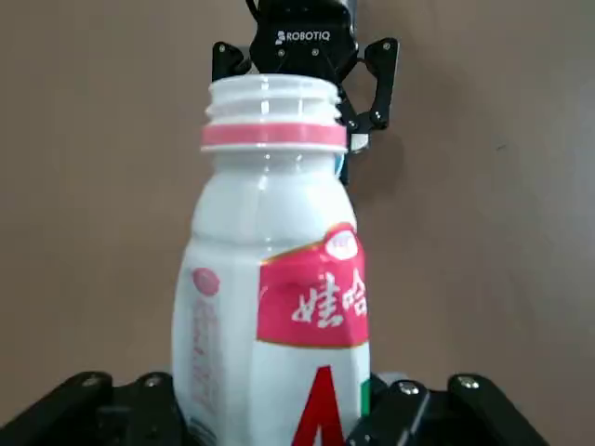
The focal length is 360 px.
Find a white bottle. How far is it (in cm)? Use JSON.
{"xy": [271, 352], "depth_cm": 8.4}
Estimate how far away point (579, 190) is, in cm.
29.7
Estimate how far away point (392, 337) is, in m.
0.256
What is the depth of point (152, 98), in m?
0.359
